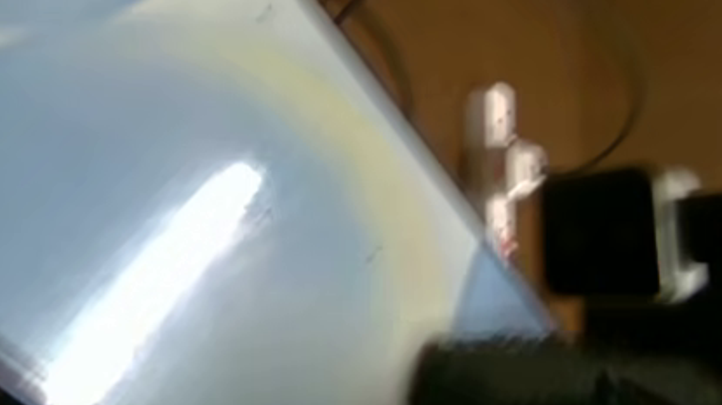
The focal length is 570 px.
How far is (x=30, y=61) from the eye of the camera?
64 millimetres

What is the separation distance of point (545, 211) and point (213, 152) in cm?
14.5

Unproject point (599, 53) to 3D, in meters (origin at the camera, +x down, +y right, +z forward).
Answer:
(-0.225, 0.357, 0.868)

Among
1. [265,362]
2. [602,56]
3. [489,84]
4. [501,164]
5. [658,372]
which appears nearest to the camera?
[265,362]

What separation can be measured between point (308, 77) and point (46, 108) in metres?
0.042

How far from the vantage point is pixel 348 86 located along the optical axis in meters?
0.100

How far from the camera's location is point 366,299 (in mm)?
98

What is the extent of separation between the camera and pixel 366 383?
97 millimetres

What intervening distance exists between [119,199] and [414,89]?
0.415 metres

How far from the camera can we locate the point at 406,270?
0.344 feet

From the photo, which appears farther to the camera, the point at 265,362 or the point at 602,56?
the point at 602,56

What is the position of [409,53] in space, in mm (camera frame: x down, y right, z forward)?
(-122, 39, 464)

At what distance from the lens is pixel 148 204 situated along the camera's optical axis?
74mm

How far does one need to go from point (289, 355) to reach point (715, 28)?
891 mm

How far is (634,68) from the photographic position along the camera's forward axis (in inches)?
33.14

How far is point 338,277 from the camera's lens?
9.4 centimetres

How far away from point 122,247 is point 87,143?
14 millimetres

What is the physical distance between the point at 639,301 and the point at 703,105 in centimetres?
74.7

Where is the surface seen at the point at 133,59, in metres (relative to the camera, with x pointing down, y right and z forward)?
(-0.019, -0.030, 0.073)

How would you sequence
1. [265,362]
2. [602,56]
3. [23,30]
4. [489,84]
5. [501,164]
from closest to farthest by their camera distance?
1. [23,30]
2. [265,362]
3. [501,164]
4. [489,84]
5. [602,56]

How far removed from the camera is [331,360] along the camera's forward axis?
0.092m

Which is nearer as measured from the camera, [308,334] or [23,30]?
[23,30]

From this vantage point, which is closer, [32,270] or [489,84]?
[32,270]
